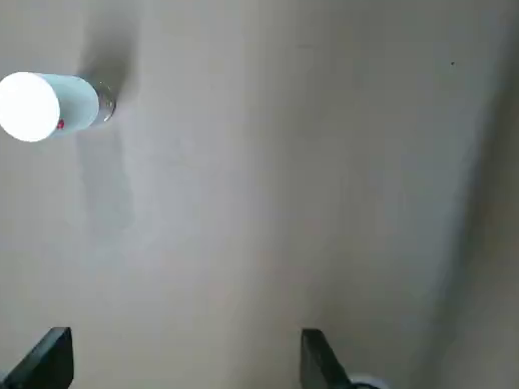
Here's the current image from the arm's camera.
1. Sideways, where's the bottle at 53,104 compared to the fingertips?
13.1 cm left
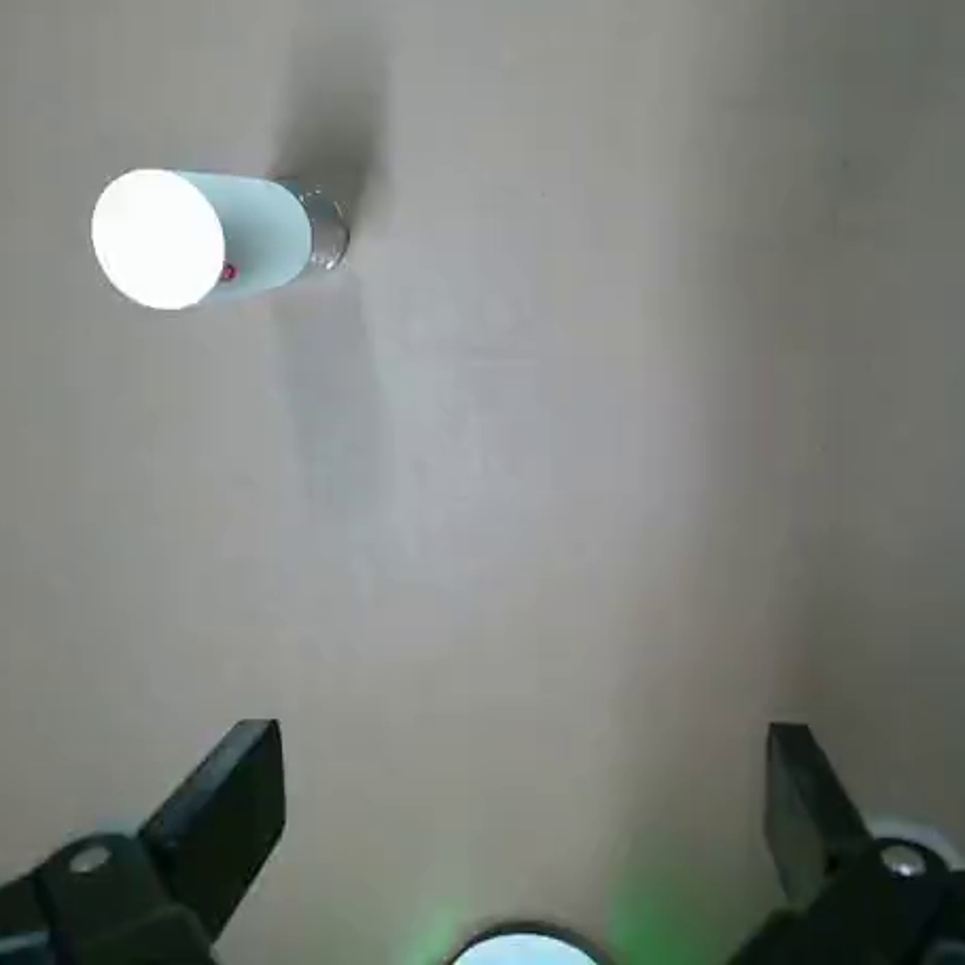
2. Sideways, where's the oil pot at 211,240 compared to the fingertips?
15.4 cm left
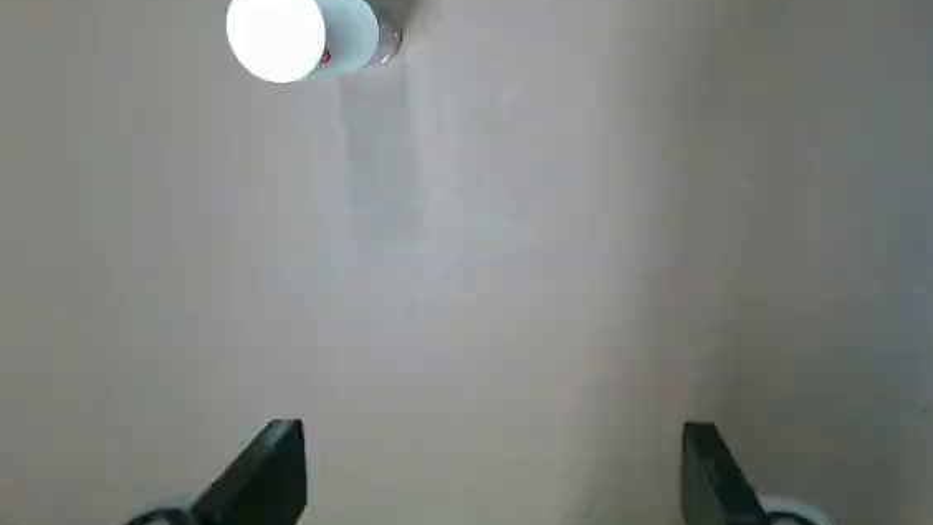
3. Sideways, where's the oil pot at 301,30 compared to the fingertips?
13.0 cm left
